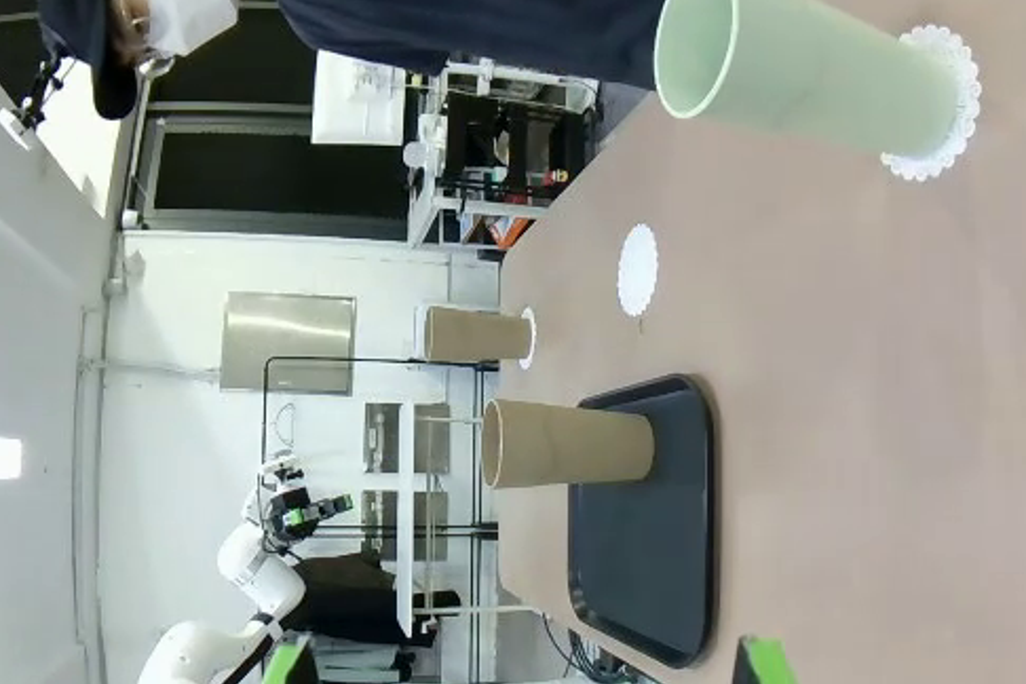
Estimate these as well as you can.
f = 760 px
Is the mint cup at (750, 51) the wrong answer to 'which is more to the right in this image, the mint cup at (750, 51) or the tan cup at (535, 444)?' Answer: no
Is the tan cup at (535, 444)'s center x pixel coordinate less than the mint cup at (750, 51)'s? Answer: yes
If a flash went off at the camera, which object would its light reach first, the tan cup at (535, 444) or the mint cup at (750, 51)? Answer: the mint cup
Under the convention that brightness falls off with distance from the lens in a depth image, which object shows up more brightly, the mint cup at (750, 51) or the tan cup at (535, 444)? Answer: the mint cup
